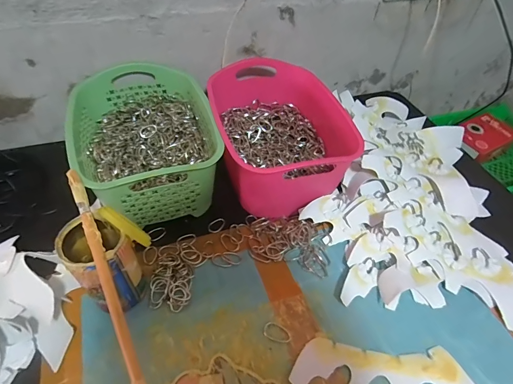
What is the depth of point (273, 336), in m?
0.382
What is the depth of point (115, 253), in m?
0.331
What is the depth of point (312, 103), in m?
0.482
